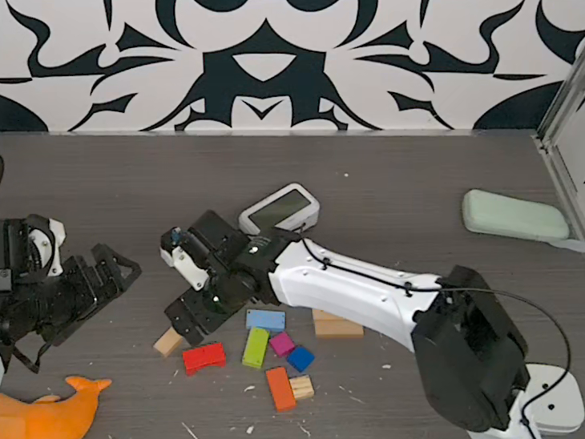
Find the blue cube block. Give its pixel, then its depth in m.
(300, 357), 0.930 m
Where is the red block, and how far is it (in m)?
(202, 357), 0.904 m
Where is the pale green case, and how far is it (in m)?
(484, 211), 1.087 m
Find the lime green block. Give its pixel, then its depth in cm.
(256, 346), 93.2 cm
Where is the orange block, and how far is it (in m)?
(284, 398), 0.882 m
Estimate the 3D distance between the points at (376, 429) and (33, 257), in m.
0.53
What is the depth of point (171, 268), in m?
0.86
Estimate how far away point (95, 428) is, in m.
0.86
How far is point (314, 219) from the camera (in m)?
1.07
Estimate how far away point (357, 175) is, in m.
1.18
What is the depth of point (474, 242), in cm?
107.3
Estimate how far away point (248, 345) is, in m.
0.93
